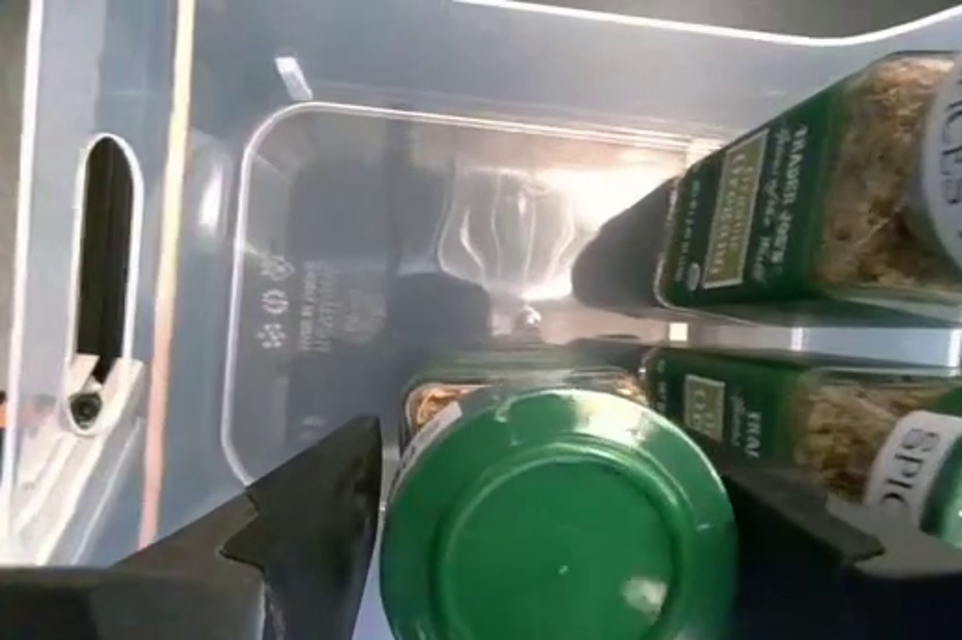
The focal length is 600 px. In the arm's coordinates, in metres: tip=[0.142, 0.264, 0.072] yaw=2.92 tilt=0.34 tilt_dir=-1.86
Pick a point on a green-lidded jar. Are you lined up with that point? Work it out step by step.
Green-lidded jar: at (555, 531)
Where the gripper would land: (516, 442)
Offset right in the picture ~ 0.000 m
Offset up in the picture ~ -0.004 m
Picture right, in the arm's axes = (cos(yaw), sin(yaw)) = (cos(2.92), sin(2.92)) = (-0.976, 0.220)
Picture up, in the arm's axes = (-sin(yaw), cos(yaw)) = (-0.220, -0.976)
Move = offset right * picture right + offset up * picture up = 0.000 * (-0.976, 0.220) + (-0.004) * (-0.220, -0.976) = (0.001, 0.004) m
Target = tip + move = (0.142, 0.264) + (0.001, 0.004) = (0.143, 0.268) m
Length of the move = sqrt(0.001**2 + 0.004**2) = 0.004 m
Lined up (within 0.02 m)? 0.004 < 0.02, so yes
